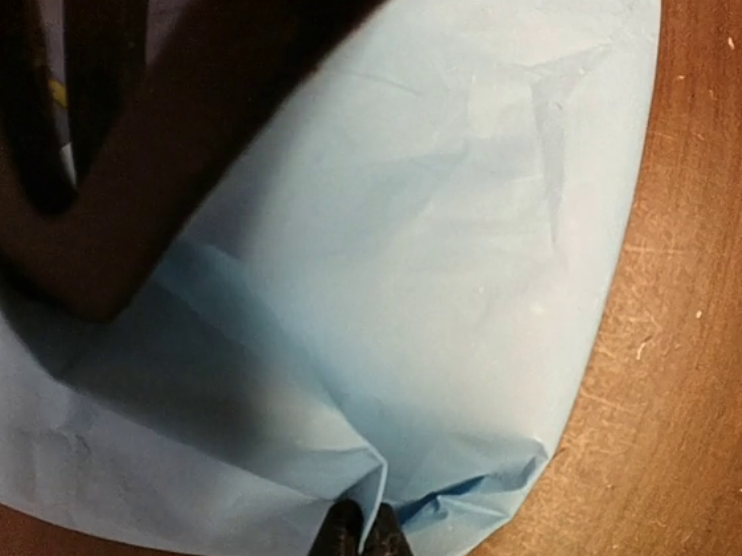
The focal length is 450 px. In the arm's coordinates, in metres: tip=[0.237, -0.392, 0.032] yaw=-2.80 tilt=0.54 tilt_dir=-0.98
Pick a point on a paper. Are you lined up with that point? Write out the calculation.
Paper: pixel (366, 324)
Spot straight below the gripper: (360, 523)
Offset right in the image ≈ -0.002 m
Offset up in the image ≈ 0.046 m
Image right, in the arm's axes = (cos(yaw), sin(yaw)) = (cos(-2.80), sin(-2.80)) = (-0.942, -0.335)
Image up, in the arm's axes = (-sin(yaw), cos(yaw)) = (0.335, -0.942)
Move = offset right × image right + offset up × image up = -0.002 × (-0.942, -0.335) + 0.046 × (0.335, -0.942) = (0.017, -0.043) m
Target = tip + move = (0.237, -0.392) + (0.017, -0.043) = (0.254, -0.435) m
Length of the move = √(0.017² + (-0.043)²) = 0.046 m
Lined up (within 0.02 m)? 0.046 ≥ 0.02, so no
